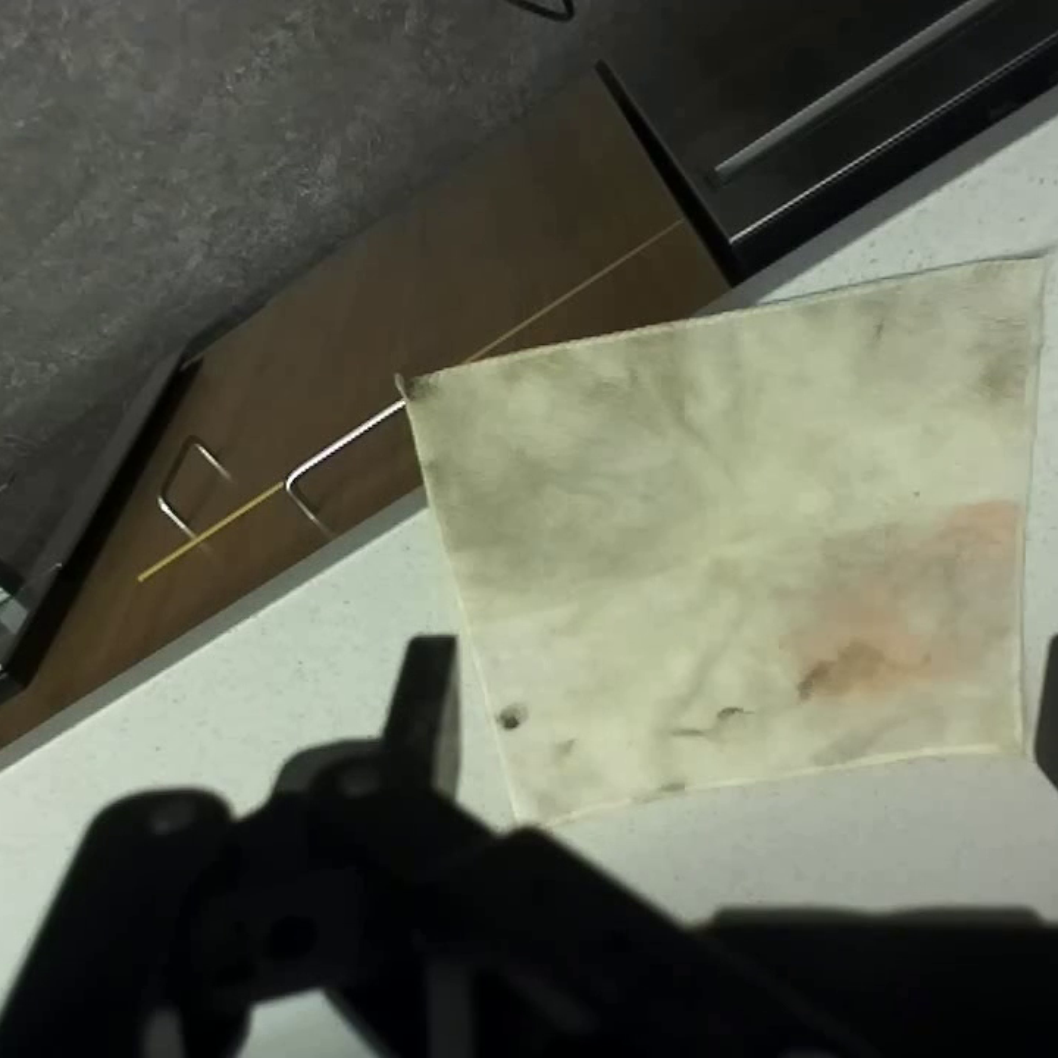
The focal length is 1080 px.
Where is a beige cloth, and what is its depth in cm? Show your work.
Pixel: (731, 482)
Edges: (458, 592), (1023, 502)
Apparent size = √((1023 - 458)² + (592 - 502)²) = 572 px
True size ≈ 28.8 cm
Distance from the camera = focal length · true size / apparent size = 1080 · 28.8 / 572 = 54.4 cm
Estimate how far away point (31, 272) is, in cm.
136.4
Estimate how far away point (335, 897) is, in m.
0.114
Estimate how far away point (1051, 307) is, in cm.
48.7
